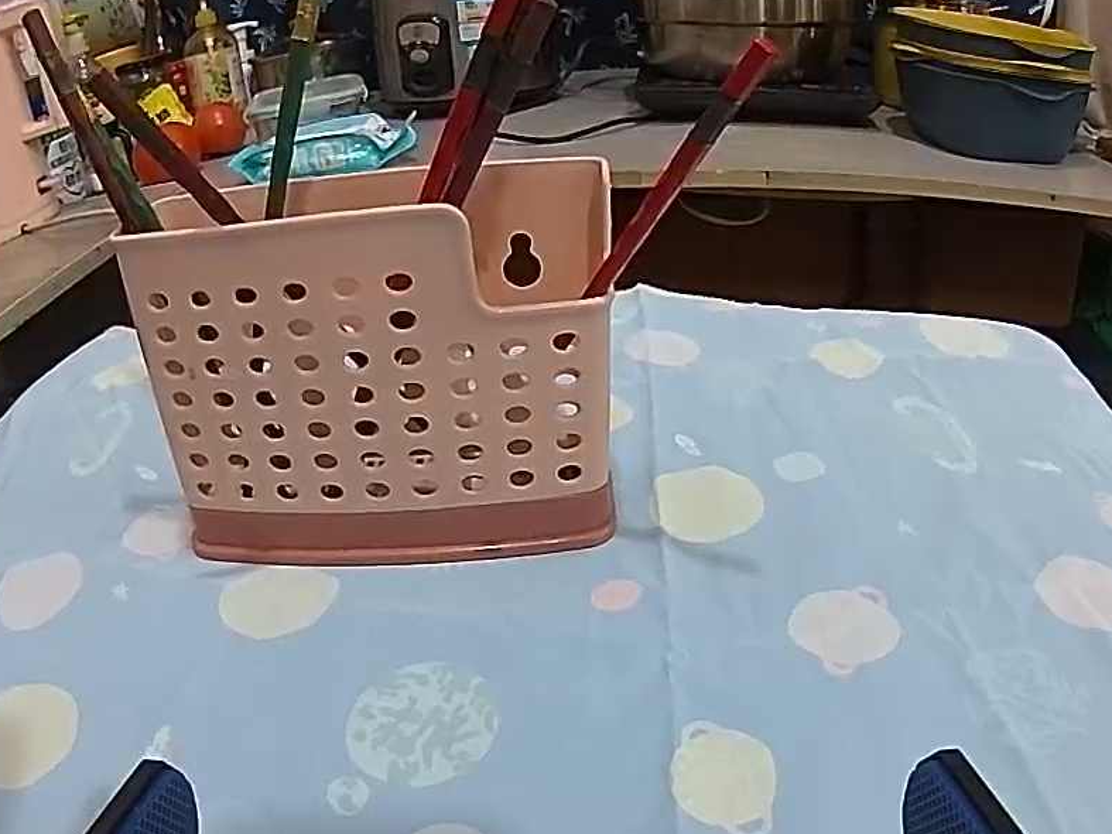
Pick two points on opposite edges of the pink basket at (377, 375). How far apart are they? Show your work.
Real span ≈ 16.1 cm
Opposite edges: (359, 175), (388, 563)
Span in the image = sqrt((388 - 359)^2 + (563 - 175)^2) = 389 px
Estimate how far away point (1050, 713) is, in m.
0.264
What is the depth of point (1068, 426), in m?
0.418
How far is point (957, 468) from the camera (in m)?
0.389
